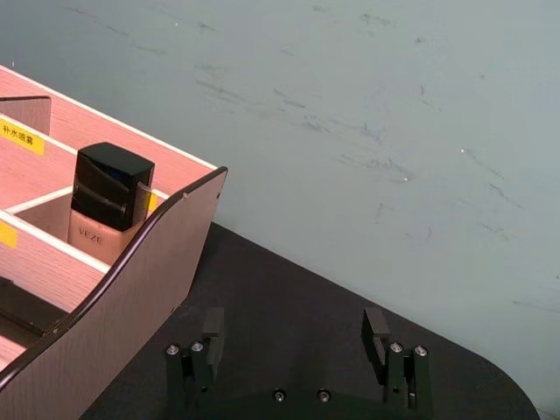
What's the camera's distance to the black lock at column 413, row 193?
No black lock in this image

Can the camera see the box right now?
Yes

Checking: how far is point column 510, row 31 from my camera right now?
31.3 cm

